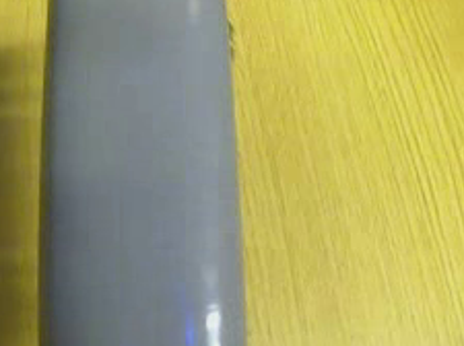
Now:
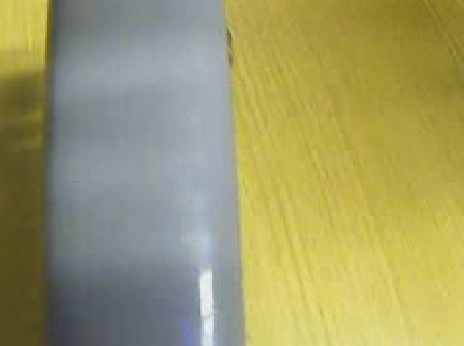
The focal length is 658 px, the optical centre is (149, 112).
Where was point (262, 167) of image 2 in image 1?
hidden
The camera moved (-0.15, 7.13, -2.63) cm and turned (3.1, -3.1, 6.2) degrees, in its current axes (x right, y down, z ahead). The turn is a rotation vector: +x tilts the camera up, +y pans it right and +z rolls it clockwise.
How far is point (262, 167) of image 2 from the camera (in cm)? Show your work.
Same point in image 1: hidden, so can't triangulate
Depth ≈ 26.6 cm
